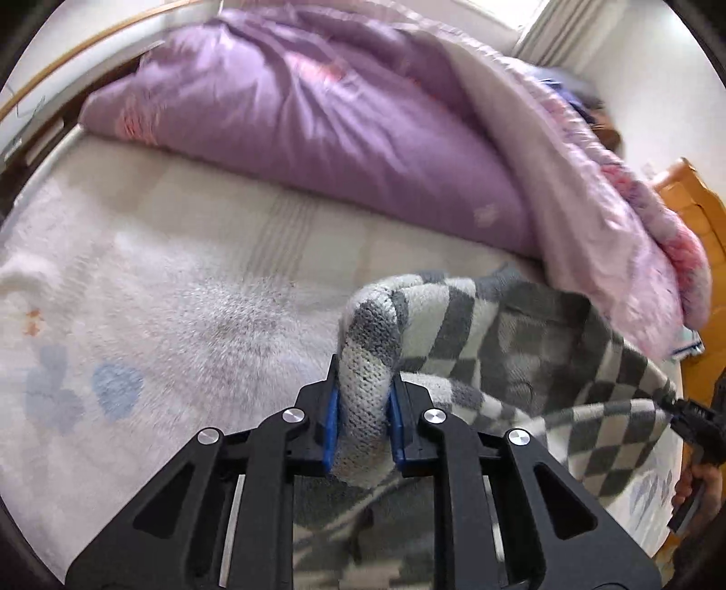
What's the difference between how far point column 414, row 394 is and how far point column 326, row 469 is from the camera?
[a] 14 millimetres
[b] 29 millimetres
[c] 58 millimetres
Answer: b
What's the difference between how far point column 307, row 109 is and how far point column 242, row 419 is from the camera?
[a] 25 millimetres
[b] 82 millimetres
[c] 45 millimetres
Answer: b
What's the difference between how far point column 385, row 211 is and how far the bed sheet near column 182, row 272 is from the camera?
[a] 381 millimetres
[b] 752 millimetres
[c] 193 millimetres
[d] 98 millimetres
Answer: d
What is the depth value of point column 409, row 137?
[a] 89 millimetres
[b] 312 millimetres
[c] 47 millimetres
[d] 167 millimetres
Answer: b
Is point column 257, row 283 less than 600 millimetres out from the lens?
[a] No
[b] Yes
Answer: b
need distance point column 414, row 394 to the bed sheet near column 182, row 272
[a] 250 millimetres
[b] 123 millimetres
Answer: a
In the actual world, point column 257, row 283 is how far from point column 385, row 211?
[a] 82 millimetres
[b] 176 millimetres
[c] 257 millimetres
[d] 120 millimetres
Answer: b
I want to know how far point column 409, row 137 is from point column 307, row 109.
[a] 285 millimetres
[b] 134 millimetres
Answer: b
